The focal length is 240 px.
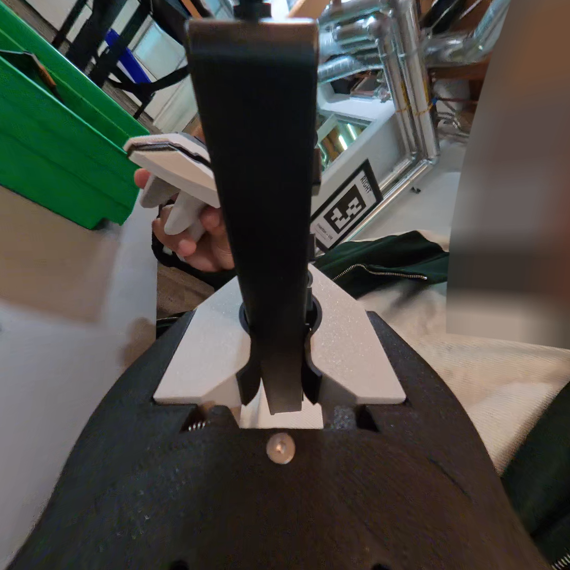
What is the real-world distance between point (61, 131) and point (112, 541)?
0.980 feet

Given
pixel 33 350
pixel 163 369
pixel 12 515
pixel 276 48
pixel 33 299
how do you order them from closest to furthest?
pixel 276 48 < pixel 163 369 < pixel 12 515 < pixel 33 350 < pixel 33 299

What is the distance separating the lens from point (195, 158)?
167mm

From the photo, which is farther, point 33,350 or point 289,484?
point 33,350

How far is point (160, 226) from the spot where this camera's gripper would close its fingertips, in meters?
0.14

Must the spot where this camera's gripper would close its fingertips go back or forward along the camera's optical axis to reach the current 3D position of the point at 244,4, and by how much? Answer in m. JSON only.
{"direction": "back", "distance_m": 0.108}

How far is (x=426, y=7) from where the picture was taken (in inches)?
91.74

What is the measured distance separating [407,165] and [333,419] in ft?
11.52

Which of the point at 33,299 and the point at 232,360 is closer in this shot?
the point at 232,360

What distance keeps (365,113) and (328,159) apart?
1512mm

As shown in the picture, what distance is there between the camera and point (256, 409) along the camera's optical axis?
0.797 ft

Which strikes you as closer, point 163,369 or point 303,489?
point 303,489

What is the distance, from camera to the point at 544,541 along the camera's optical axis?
16.6cm

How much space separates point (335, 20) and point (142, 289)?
333.5 centimetres

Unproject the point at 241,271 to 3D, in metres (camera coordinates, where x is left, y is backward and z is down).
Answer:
(0.013, -0.070, -0.004)

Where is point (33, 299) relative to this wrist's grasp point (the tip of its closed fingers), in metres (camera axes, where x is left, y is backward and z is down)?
(0.186, -0.024, 0.025)

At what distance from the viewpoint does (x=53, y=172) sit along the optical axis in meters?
0.23

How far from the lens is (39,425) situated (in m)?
0.13

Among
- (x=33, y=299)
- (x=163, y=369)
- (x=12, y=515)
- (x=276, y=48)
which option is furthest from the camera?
(x=33, y=299)

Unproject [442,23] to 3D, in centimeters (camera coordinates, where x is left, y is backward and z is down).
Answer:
(-141.9, -215.9, -236.2)

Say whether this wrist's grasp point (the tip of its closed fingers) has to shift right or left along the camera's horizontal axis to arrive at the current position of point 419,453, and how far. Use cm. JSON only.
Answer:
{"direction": "right", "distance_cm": 3.0}

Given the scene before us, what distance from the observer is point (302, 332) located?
8.9 centimetres

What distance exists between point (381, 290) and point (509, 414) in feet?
0.54

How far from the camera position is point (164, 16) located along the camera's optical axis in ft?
5.15

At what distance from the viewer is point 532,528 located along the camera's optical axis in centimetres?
16.7

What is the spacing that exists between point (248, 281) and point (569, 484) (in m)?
0.27

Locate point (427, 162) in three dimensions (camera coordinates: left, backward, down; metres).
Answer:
(-1.626, -2.738, -1.402)
